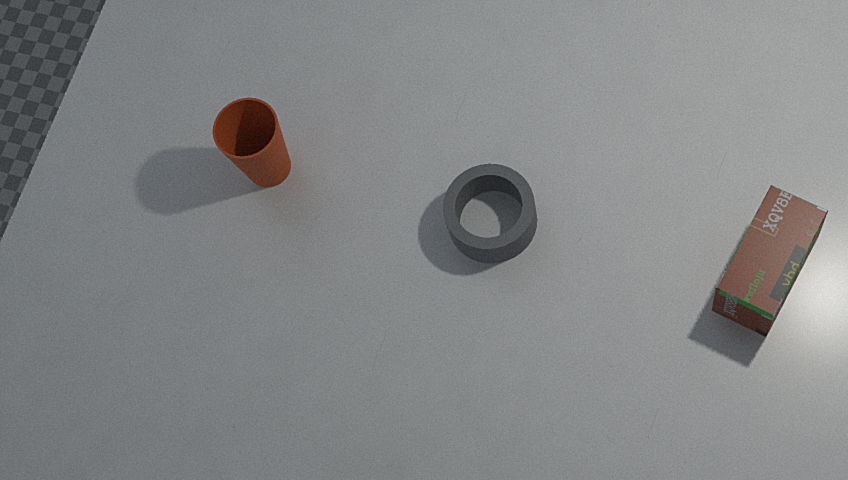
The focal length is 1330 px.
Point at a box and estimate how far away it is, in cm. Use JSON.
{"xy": [768, 260], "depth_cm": 139.8}
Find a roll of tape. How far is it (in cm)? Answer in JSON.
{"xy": [476, 186], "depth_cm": 153.4}
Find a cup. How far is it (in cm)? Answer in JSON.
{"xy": [251, 135], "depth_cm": 158.2}
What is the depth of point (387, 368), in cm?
149.8
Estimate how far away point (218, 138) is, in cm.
151.7
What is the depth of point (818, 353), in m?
1.436
